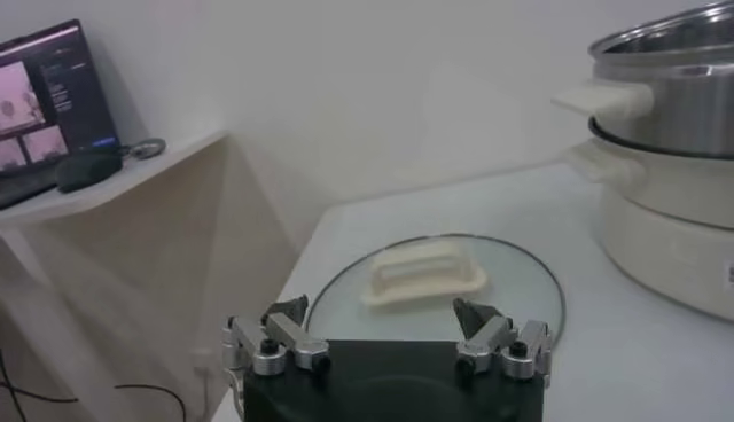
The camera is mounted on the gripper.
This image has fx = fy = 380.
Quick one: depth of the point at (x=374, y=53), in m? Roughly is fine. 0.65 meters
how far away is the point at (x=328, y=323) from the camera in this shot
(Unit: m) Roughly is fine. 0.44 meters
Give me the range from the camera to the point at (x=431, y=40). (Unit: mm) 633 millimeters
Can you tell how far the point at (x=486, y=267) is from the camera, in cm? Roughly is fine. 46 centimeters
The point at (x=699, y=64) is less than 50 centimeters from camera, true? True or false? True
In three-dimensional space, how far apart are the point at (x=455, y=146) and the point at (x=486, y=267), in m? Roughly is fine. 0.31 meters
